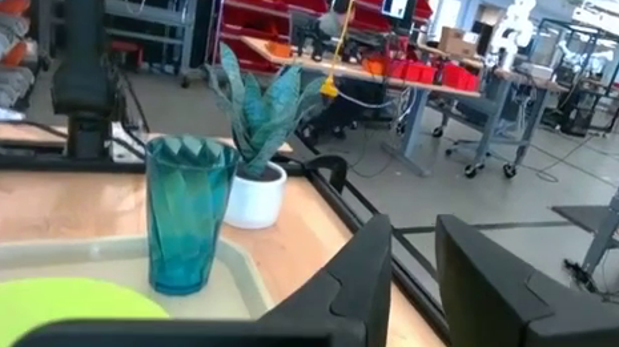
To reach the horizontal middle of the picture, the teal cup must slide right.
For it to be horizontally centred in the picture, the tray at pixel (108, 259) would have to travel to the right.
